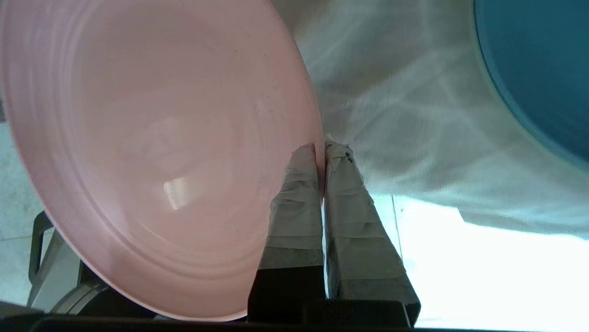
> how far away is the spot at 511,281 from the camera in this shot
About 614mm
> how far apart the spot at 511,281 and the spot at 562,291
About 93mm
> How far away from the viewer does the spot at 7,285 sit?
About 908mm
